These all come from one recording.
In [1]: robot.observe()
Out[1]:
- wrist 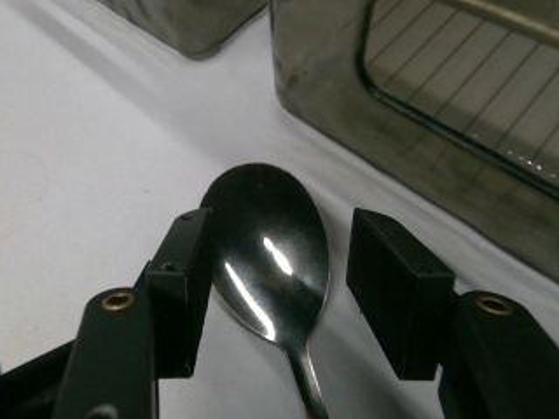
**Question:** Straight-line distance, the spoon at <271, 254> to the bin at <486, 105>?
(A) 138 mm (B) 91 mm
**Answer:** (B)

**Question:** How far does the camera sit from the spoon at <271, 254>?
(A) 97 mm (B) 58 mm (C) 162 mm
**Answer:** (A)

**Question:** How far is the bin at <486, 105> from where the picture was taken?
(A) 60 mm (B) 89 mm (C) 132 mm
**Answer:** (C)

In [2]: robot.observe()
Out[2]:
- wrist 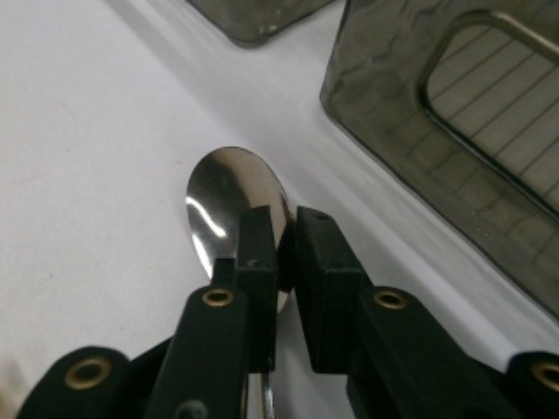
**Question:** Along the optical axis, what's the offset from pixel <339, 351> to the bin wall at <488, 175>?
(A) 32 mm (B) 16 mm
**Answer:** (A)

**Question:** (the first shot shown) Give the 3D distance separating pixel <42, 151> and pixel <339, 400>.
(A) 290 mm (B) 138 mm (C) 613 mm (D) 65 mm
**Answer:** (B)

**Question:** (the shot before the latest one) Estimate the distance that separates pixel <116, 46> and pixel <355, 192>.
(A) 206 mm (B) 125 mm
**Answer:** (B)

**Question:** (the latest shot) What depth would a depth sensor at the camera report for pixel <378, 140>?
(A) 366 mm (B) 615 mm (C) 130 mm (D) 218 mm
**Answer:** (C)

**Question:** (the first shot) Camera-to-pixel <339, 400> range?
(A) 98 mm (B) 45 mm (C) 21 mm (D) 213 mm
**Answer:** (A)

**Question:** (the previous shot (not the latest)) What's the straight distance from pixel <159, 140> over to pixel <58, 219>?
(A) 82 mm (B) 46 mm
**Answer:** (B)

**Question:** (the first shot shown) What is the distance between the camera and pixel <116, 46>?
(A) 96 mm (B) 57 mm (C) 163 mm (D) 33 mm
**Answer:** (C)

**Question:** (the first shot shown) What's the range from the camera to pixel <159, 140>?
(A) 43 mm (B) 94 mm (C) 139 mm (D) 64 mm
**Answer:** (C)

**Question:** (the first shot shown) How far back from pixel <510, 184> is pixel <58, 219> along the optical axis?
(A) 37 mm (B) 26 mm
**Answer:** (A)

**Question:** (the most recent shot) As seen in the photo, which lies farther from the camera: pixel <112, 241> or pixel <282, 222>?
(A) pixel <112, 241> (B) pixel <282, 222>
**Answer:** (A)

